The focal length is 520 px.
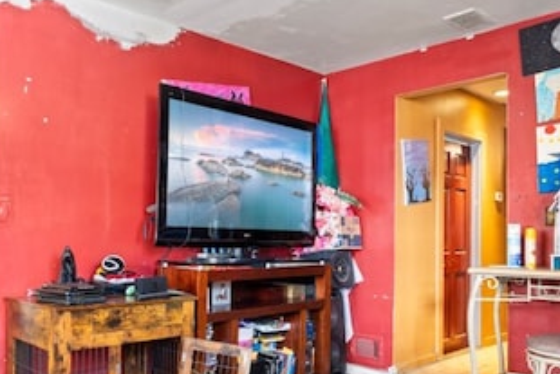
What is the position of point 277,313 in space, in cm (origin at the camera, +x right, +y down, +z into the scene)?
(-2, 80, 326)

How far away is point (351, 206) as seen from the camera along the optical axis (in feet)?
13.5

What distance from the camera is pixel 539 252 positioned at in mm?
3214

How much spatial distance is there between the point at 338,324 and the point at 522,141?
1765 mm

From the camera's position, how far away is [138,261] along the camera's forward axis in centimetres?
306

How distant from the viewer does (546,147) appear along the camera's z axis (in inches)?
129

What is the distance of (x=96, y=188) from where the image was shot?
2.90 metres

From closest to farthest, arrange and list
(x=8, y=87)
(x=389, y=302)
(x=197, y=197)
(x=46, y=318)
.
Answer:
(x=46, y=318)
(x=8, y=87)
(x=197, y=197)
(x=389, y=302)

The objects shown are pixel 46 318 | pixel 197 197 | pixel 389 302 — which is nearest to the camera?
pixel 46 318

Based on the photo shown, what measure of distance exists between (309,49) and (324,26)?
439mm

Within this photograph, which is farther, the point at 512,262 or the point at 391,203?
the point at 391,203

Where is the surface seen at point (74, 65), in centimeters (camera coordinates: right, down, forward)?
(-113, -66, 286)

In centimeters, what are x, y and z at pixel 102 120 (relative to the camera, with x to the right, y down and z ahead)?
(-102, -38, 295)

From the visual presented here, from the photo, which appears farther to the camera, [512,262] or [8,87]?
[512,262]

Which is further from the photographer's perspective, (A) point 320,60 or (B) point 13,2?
(A) point 320,60

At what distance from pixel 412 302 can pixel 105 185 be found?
2.50 m

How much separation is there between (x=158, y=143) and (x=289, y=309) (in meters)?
1.33

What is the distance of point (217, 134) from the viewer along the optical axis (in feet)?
10.6

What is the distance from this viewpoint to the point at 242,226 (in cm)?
338

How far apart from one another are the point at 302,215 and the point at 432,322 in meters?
1.50

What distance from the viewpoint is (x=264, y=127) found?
3564 mm

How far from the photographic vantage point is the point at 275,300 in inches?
139

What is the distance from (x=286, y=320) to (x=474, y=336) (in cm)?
117
